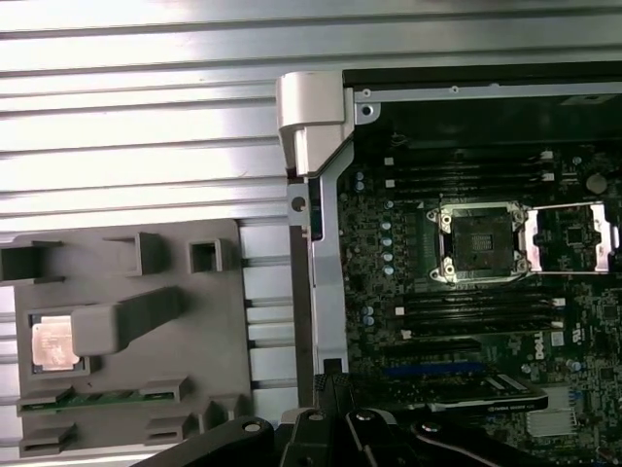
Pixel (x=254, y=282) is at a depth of 37.7 cm.
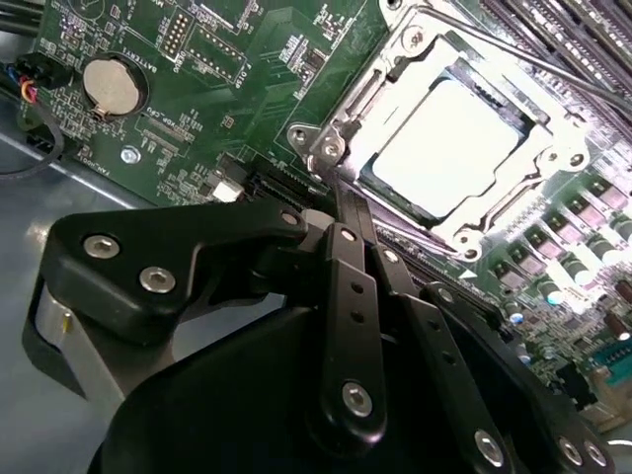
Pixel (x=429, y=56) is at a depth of 13.0 cm.
